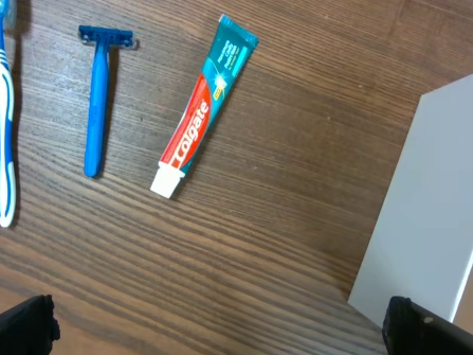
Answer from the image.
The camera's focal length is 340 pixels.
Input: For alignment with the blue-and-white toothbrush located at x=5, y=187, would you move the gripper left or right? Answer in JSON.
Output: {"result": "left"}
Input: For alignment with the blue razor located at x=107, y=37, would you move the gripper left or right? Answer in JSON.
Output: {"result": "left"}
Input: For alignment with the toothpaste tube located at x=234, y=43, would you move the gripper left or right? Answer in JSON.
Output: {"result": "right"}
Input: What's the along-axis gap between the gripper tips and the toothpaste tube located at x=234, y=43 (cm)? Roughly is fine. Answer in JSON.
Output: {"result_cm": 21}
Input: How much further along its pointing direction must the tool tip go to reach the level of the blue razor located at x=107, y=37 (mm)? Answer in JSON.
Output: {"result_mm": 210}
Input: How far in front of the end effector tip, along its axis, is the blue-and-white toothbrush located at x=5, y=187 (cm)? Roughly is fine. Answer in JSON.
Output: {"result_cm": 16}
